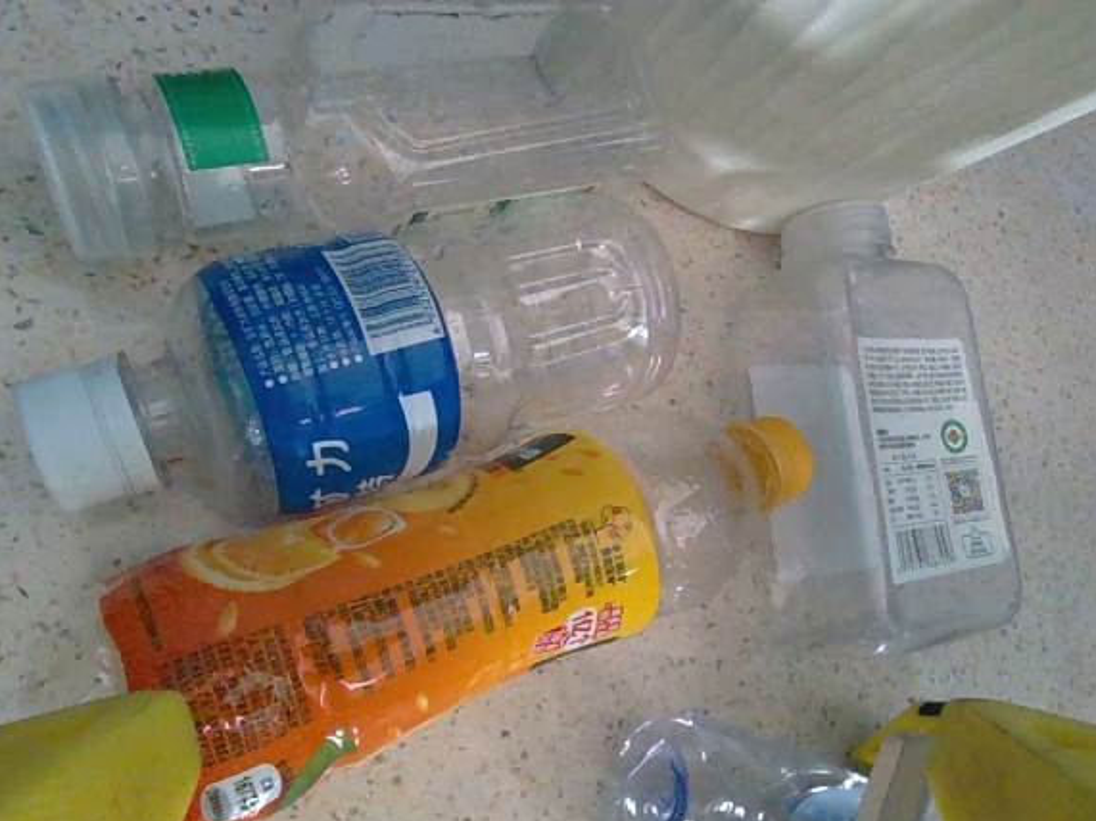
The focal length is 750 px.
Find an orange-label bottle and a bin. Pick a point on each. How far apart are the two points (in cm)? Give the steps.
Orange-label bottle: at (398, 614), depth ≈ 16.2 cm
Bin: at (858, 96), depth ≈ 21.3 cm
Difference across the image ≈ 18.4 cm
Depth difference = 21.3 − 16.2 = 5.1 cm
Total distance = √(difference across the image² + depth difference²) = √(18.4² + 5.1²) = 19.1 cm
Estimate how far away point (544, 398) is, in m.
0.200
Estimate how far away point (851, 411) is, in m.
0.249
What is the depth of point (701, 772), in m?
0.234
